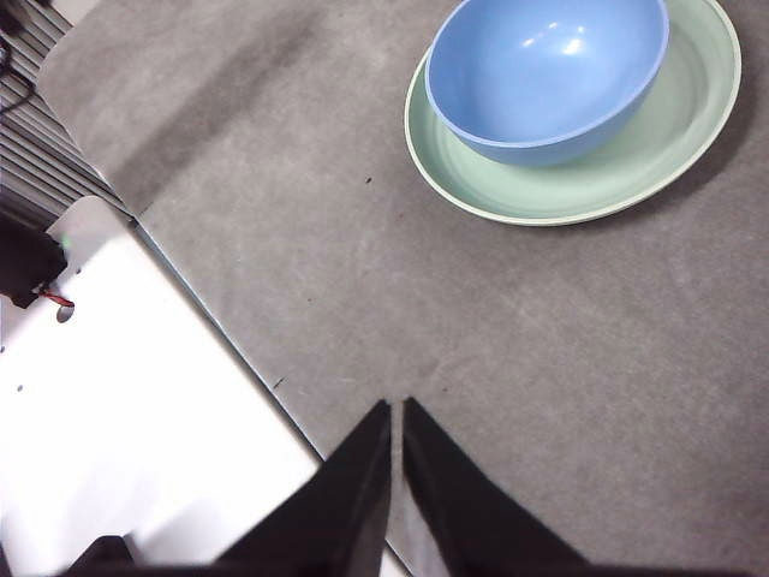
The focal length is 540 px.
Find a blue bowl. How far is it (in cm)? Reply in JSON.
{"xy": [535, 81], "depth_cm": 36.6}
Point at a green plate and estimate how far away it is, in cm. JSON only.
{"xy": [685, 113], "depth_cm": 31.8}
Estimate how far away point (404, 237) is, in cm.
36.8
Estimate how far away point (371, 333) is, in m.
0.349
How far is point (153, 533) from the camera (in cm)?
35.0
